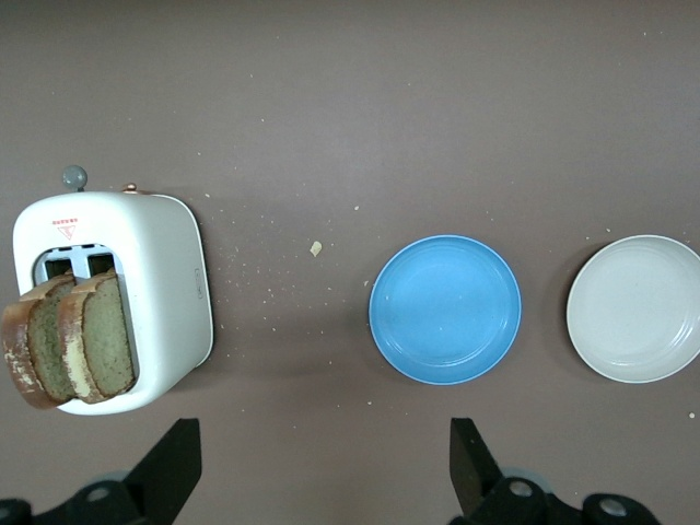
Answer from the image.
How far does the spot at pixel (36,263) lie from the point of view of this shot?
~403 mm
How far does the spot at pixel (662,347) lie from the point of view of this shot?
~558 mm
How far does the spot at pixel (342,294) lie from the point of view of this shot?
~568 mm
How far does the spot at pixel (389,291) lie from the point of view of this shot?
~560 mm
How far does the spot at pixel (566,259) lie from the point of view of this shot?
~562 mm
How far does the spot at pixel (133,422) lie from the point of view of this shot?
~586 mm
